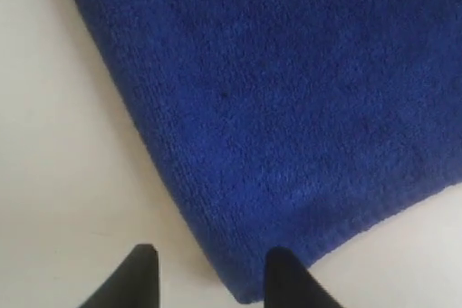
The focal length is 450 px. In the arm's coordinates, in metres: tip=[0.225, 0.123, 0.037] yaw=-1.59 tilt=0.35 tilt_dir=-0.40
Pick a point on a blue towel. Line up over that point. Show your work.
Blue towel: at (306, 99)
Where the gripper would land: (196, 253)
Offset right in the picture ≈ 0.036 m
Offset up in the picture ≈ 0.053 m
Picture right, in the arm's axes = (cos(yaw), sin(yaw)) = (cos(-1.59), sin(-1.59)) = (-0.019, -1.000)
Picture up, in the arm's axes = (-sin(yaw), cos(yaw)) = (1.000, -0.019)
Move = offset right × picture right + offset up × picture up = 0.036 × (-0.019, -1.000) + 0.053 × (1.000, -0.019) = (0.052, -0.037) m
Target = tip + move = (0.225, 0.123) + (0.052, -0.037) = (0.277, 0.086) m
Length of the move = √(0.052² + (-0.037)²) = 0.064 m
Already lined up (within 0.02 m)? 0.064 ≥ 0.02, so no
